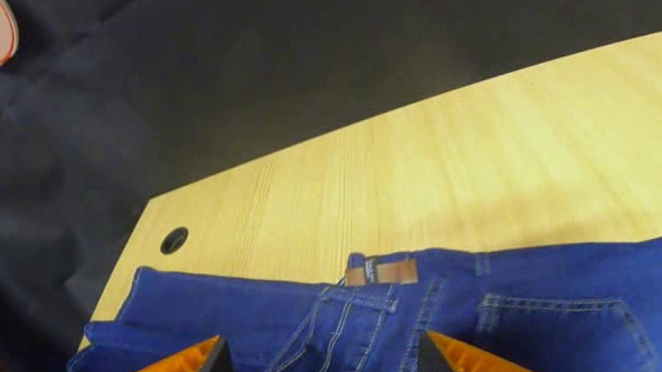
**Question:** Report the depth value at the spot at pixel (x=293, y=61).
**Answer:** 41.3 cm

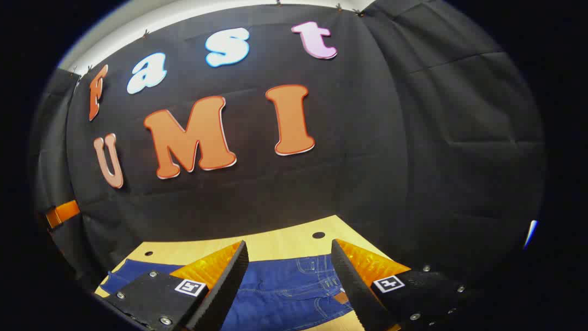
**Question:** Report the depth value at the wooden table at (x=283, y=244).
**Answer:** 62.8 cm

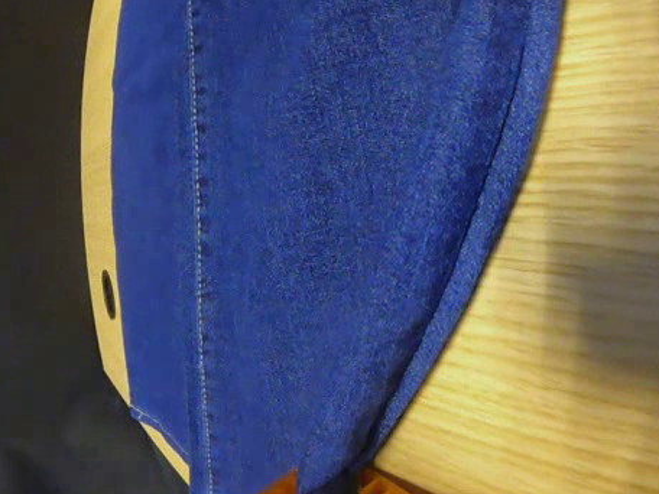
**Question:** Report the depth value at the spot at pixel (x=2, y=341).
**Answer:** 51.1 cm

